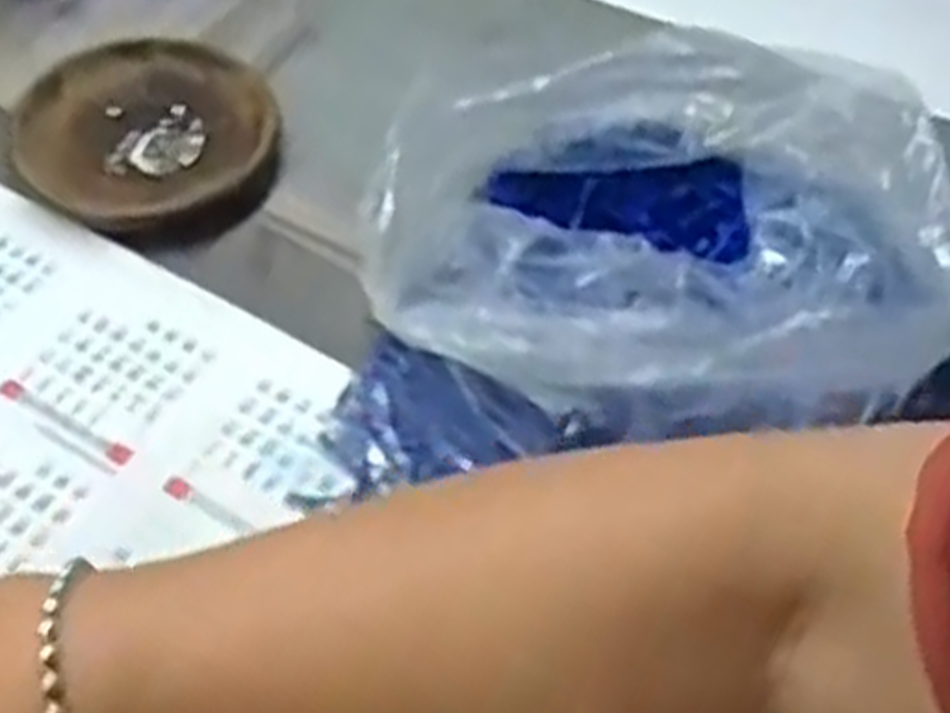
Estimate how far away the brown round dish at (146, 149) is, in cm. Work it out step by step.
Edge pixels: (11, 137), (280, 137)
Actual size ≈ 11.6 cm
Apparent size = 280 - 11 = 269 px
Focal length ≈ 1400 px
Depth = focal length * actual size / apparent size = 1400 * 11.6 / 269 = 60.4 cm
